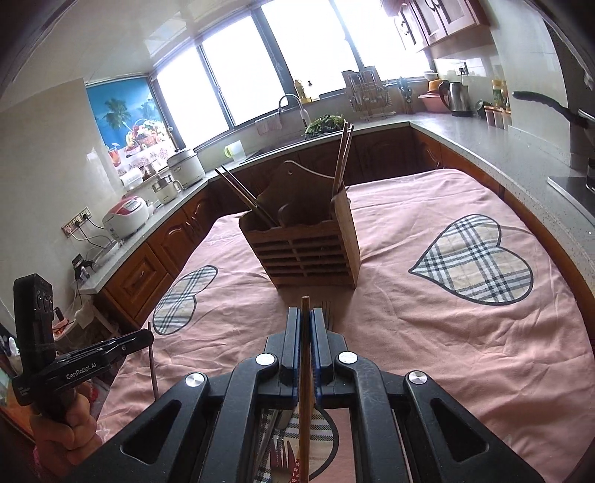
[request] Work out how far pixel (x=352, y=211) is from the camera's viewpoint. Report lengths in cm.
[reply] Its depth is about 50.7 centimetres.
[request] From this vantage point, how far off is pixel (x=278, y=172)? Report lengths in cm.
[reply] I'd say 31.9 centimetres.
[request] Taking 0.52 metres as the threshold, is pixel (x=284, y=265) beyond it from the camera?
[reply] No.
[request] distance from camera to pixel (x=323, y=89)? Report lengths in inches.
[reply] Maybe 62.4 inches.
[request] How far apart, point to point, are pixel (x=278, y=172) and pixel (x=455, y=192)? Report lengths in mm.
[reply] My estimate is 394 millimetres.
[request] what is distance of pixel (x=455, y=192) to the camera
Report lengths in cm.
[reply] 42.0 centimetres.
